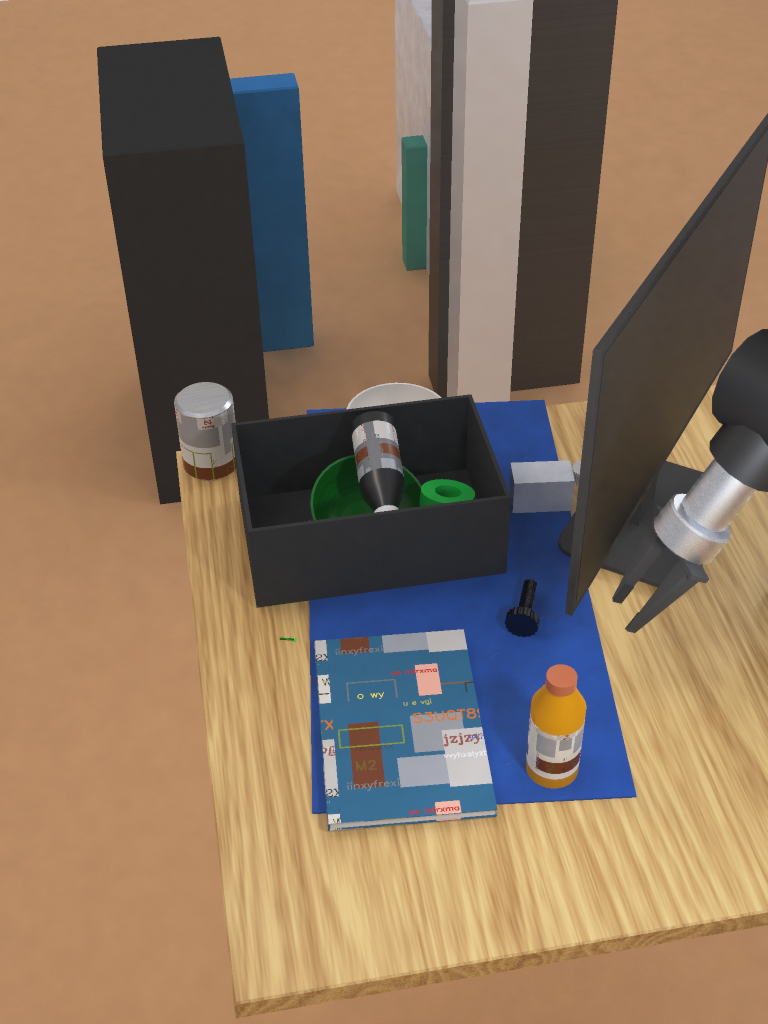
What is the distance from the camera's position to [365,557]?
5.117 ft

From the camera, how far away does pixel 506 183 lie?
2765 millimetres

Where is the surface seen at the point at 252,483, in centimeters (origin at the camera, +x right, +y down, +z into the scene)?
(-16.6, -3.6, 171.1)

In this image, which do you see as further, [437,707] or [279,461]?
[279,461]

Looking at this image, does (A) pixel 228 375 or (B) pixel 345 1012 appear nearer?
(B) pixel 345 1012

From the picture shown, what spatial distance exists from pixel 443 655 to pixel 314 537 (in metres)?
0.196

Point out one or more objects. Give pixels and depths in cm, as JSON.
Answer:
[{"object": "bolt", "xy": [524, 613], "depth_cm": 151.5}, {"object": "can", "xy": [206, 430], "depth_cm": 169.9}]

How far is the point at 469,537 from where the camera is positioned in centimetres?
156.9

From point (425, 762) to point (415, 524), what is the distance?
28.4 cm

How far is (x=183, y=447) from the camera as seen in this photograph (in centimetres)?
173.5

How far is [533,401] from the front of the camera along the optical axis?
6.142ft

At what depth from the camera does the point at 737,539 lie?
166.1 cm

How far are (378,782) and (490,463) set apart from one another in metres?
0.423

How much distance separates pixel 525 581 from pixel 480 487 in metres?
0.161

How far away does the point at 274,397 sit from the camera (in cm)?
342.6

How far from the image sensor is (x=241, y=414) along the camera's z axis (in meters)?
2.992

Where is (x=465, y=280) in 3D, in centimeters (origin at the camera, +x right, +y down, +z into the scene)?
(17.5, -49.6, 290.1)

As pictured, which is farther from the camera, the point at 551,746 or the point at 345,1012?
the point at 345,1012
